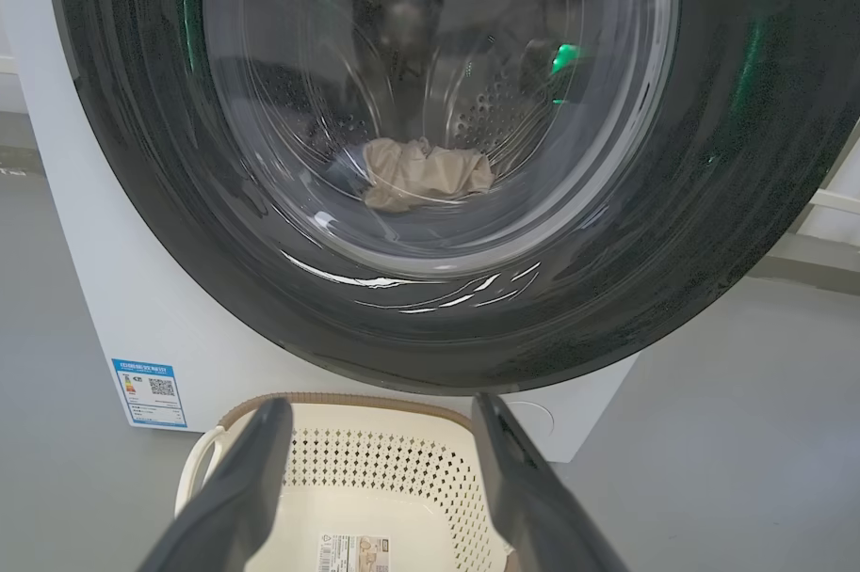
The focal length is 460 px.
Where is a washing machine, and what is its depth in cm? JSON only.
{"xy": [411, 198], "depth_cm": 46.0}
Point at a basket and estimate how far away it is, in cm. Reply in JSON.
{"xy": [381, 495], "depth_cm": 56.6}
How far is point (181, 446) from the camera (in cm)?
58.8
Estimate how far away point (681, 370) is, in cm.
87.0
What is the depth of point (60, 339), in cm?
68.8
